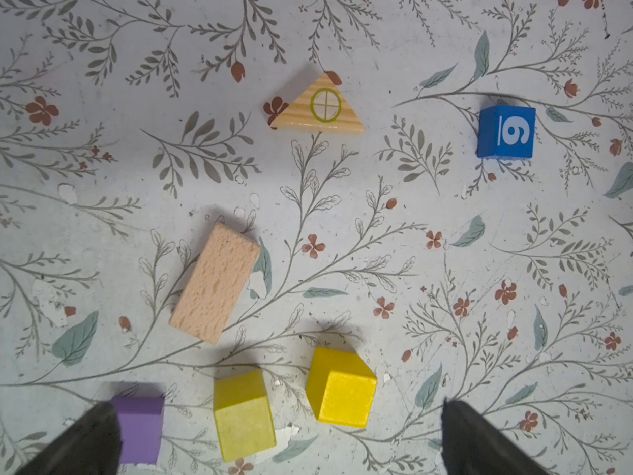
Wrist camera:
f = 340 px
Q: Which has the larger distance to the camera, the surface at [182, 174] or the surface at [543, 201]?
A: the surface at [543, 201]
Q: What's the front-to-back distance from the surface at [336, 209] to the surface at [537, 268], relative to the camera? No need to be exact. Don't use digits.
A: four centimetres
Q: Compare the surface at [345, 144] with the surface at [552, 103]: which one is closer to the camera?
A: the surface at [345, 144]
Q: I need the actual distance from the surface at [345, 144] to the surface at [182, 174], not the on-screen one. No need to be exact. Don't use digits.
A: ten centimetres
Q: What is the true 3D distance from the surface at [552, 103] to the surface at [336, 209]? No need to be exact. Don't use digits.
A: seventeen centimetres
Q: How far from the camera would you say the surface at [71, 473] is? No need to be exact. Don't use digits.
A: seven centimetres
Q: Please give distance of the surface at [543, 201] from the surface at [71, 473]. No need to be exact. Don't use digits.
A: twenty-nine centimetres
